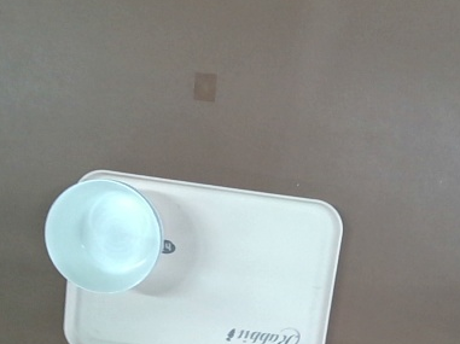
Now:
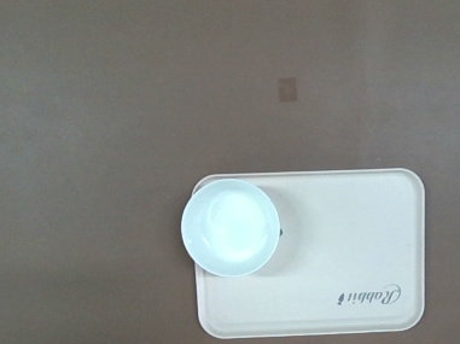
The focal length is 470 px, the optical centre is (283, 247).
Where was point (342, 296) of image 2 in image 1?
[232, 331]
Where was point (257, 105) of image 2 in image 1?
[167, 99]
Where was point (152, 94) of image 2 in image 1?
[46, 64]
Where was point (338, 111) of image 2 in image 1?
[259, 122]
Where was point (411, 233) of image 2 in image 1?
[321, 275]
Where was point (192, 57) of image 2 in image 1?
[99, 29]
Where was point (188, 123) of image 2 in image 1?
[84, 105]
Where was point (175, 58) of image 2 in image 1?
[79, 27]
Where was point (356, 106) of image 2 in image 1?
[281, 120]
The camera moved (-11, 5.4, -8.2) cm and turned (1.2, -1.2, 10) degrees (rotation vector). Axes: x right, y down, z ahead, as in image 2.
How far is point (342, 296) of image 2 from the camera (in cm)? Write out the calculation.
In image 1: (232, 331)
Lens distortion: small
Corrected for the turn = (232, 331) rotated by (-1.2, 1.2, -10) degrees = (258, 348)
Disparity in x = 258 - 342 = -84 px
Pixels from centre = 258 - 283 = -25 px
Depth = (focal length * move right - pixels from centre * move ahead) / disparity = (470 * (-11) - (-25) * (-8.2)) / (-84) = (-5170 - 205) / (-84) = -5375 / (-84) = 64.0 cm
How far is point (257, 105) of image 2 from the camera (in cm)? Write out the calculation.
In image 1: (167, 99)
Lens distortion: small
Corrected for the turn = (167, 99) rotated by (-1.2, 1.2, -10) degrees = (155, 132)
Disparity in x = 155 - 257 = -102 px
Pixels from centre = 155 - 283 = -128 px
Depth = (focal length * move right - pixels from centre * move ahead) / disparity = (470 * (-11) - (-128) * (-8.2)) / (-102) = (-5170 - 1049.6) / (-102) = -6219.6 / (-102) = 61.0 cm
